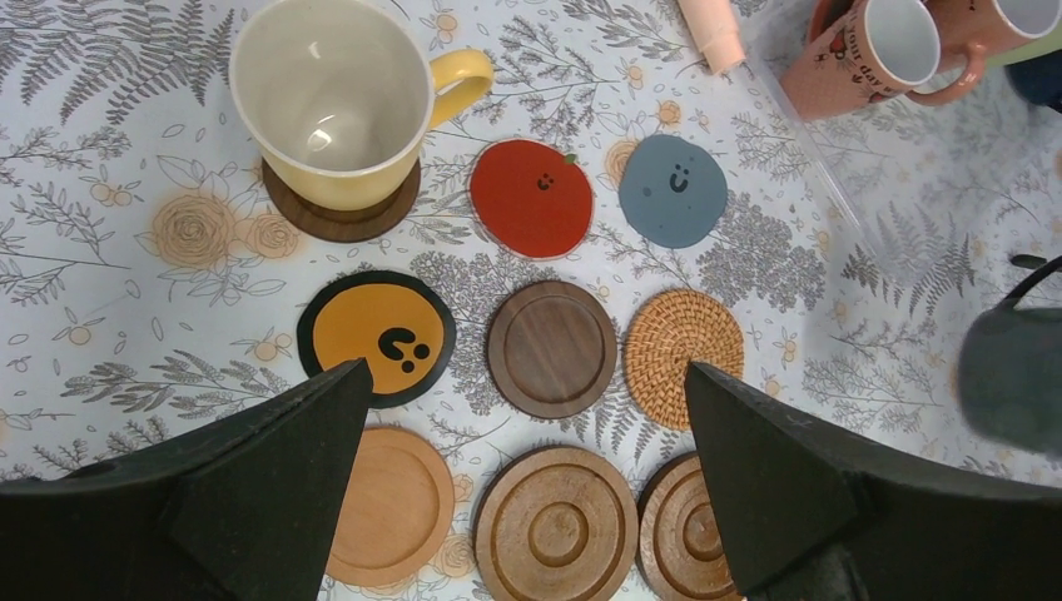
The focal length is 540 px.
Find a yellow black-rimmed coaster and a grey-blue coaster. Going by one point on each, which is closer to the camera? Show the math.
Yellow black-rimmed coaster: at (377, 318), depth ≈ 32.2 cm
Grey-blue coaster: at (673, 187), depth ≈ 39.5 cm
Compare the depths: 32.2 < 39.5
Closer to the camera: yellow black-rimmed coaster
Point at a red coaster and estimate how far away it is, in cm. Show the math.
Position in the image: (532, 194)
Opposite edges: (471, 179), (589, 219)
Size in pixels = √((589 - 471)² + (219 - 179)²) = 125 px
Real size ≈ 8.5 cm
Depth = focal length · real size / size in pixels = 540 · 8.5 / 125 = 36.7 cm
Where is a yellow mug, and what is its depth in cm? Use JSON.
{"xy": [337, 82], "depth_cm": 28.9}
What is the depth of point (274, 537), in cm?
9.5
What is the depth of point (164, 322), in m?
0.29
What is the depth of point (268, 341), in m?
0.31
